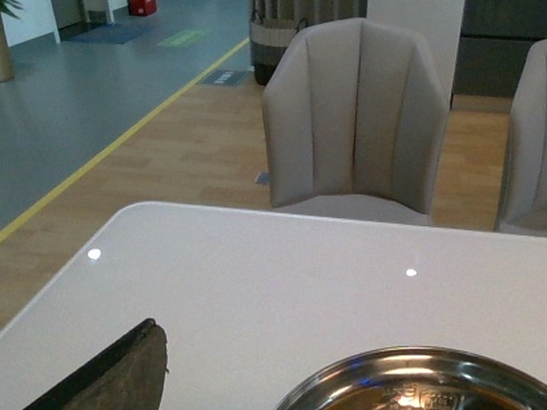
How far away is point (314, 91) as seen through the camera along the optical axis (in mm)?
1389

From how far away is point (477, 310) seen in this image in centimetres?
62.9

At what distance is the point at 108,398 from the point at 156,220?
0.786 m

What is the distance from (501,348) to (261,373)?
10.68 inches

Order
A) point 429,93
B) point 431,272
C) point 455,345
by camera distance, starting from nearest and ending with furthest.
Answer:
point 455,345
point 431,272
point 429,93

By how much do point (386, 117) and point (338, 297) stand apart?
79.5 cm

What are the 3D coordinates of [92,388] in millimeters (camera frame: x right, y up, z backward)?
(-27, -27, -80)

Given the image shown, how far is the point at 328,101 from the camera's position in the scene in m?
1.393

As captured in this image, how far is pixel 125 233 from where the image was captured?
820 mm

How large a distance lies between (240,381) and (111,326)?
0.182m

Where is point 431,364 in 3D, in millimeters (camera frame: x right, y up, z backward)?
(112, -113, -362)

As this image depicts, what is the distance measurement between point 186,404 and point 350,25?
3.467ft

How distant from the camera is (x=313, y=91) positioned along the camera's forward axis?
138.9 centimetres

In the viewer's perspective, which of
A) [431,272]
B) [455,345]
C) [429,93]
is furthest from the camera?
[429,93]

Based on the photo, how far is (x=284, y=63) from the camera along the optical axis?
1.347 m

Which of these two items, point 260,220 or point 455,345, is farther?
point 260,220

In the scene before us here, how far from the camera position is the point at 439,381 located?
0.359m

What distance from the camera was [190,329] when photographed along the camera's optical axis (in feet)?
2.058

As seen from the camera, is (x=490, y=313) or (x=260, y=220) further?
(x=260, y=220)

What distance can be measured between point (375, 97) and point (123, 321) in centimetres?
92.3

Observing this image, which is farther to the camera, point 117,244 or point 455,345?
point 117,244

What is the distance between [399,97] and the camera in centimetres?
131.3

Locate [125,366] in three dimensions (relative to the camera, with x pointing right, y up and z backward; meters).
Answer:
(-0.023, -0.026, -0.086)
